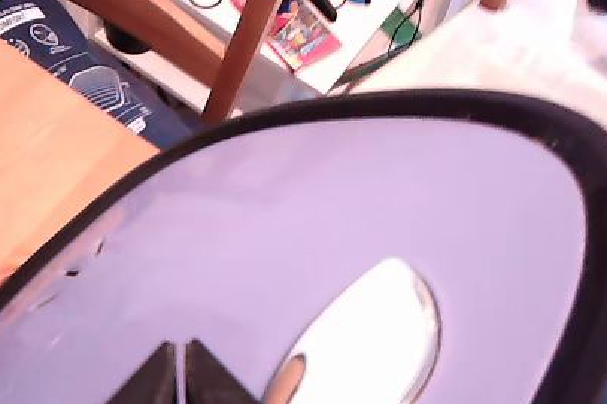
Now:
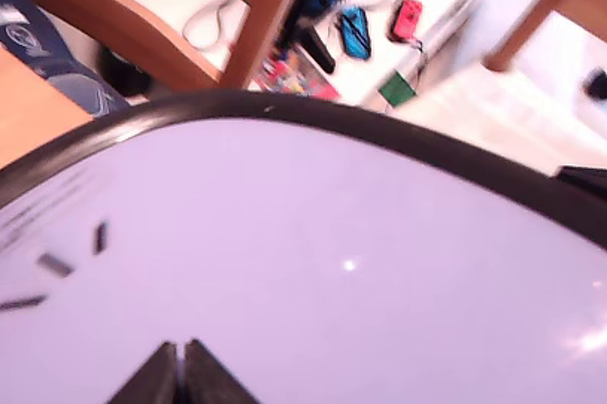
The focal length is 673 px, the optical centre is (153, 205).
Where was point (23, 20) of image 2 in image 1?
[40, 15]
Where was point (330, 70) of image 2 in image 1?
[332, 19]
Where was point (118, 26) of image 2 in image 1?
[128, 8]
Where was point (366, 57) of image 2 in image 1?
[366, 1]
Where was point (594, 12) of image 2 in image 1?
out of view
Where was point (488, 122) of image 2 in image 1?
[484, 65]
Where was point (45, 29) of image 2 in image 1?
[60, 18]
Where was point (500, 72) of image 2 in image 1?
[497, 10]
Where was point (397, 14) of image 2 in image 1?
out of view
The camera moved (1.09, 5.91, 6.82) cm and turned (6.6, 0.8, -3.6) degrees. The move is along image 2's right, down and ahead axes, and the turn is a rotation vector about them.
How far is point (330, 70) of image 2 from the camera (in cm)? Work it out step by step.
In image 1: (332, 19)
Lens distortion: small
Corrected for the turn = (332, 19) rotated by (-6.6, -0.8, 3.6) degrees = (326, 112)
Shift in y = 112 - 70 = 42 px
Pixels from centre = 112 - 205 = -93 px
Depth = (focal length * move down - pixels from centre * move ahead) / shift = (673 * 5.91 - (-93) * 6.82) / 42 = (3977.43 - (-634.26)) / 42 = 4611.69 / 42 = 109.8 cm
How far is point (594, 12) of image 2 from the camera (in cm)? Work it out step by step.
In image 1: out of view, so can't triangulate
Depth by eye ≈ 89.9 cm
